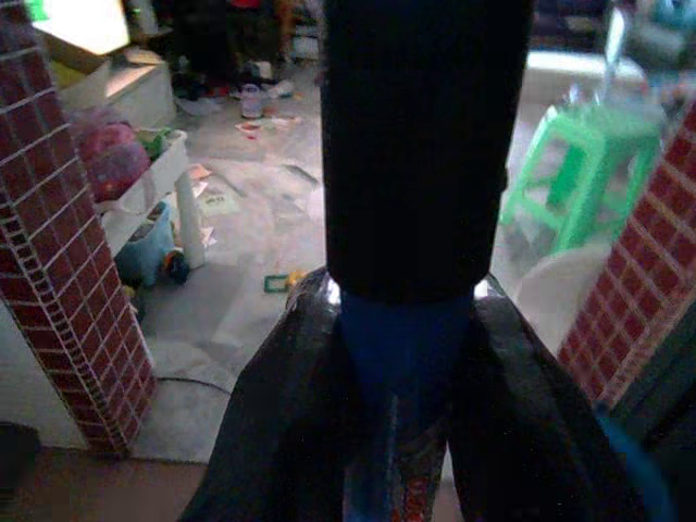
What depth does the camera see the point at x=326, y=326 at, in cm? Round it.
Estimated at 7 cm.
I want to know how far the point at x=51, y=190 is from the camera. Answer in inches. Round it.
Somewhere near 24 in.
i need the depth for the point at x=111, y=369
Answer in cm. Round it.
Maybe 79 cm.
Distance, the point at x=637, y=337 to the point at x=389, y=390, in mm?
About 802 mm, straight-line.
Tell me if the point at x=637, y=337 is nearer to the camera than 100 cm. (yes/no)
Yes.
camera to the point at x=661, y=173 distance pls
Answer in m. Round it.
0.68 m from the camera.
